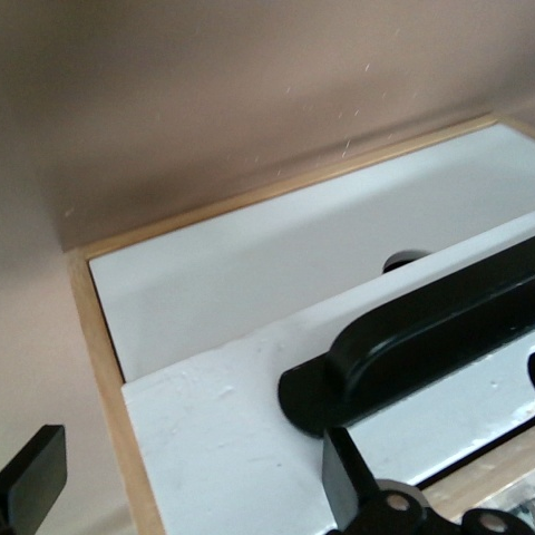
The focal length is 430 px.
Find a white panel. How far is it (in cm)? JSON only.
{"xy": [230, 446], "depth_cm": 18.4}
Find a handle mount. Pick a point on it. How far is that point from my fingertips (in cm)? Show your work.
Where the fingertips would meet: pixel (194, 435), depth ≈ 16.4 cm
Handle mount: pixel (441, 334), depth ≈ 19.0 cm
Ahead = object depth − fingertip depth = 19.0 − 16.4 = 2.6 cm
Right of the fingertips ≈ 10.8 cm
Down from the fingertips ≈ -3.5 cm
Total distance = √(ahead² + right² + down²) = √(2.6² + 10.8² + (-3.5)²) = 11.6 cm
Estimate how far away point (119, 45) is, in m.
0.20
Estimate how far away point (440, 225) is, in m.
0.28
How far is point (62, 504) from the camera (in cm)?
46.1
